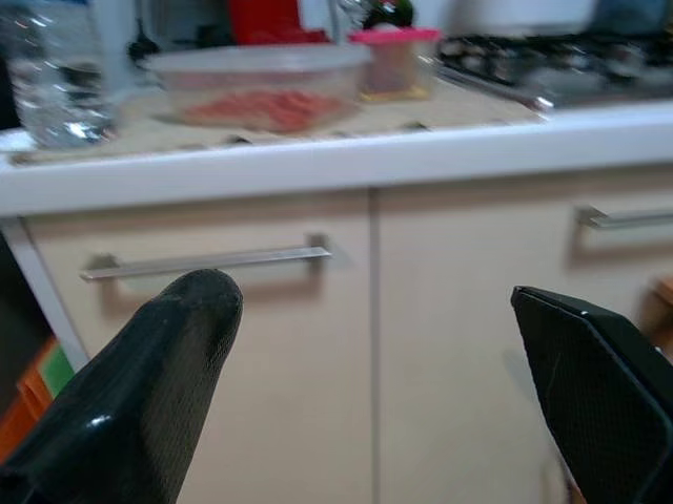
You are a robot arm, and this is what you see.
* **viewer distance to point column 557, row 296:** 9.0 centimeters
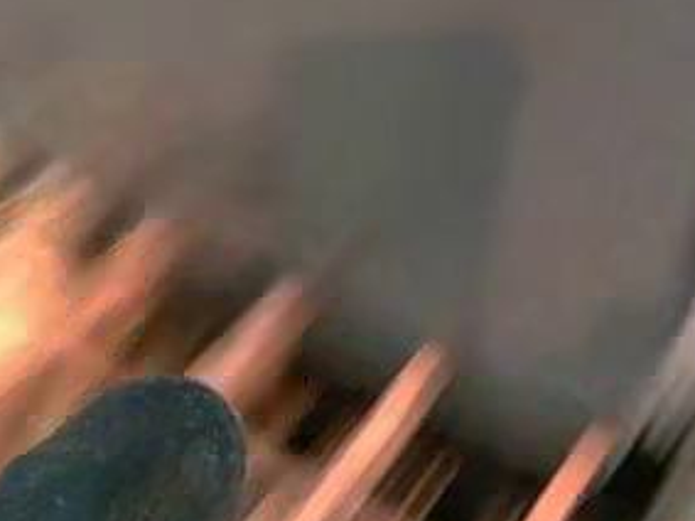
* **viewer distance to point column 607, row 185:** 17.8 centimeters
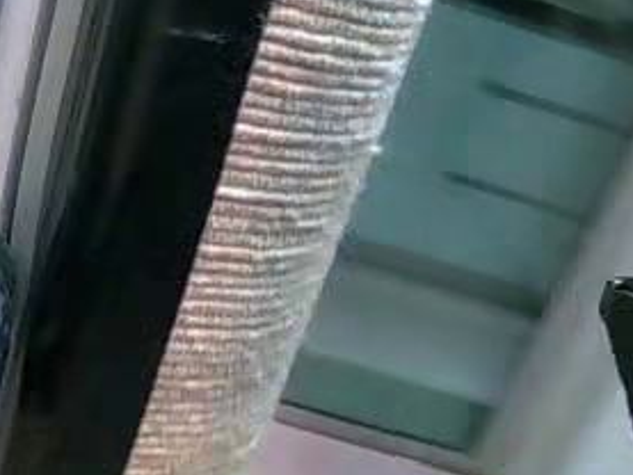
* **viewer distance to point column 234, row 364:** 9.9 centimeters
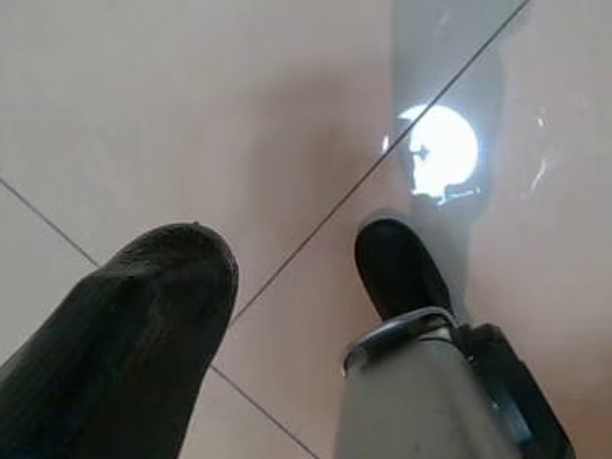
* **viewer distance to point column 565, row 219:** 61.0 centimeters
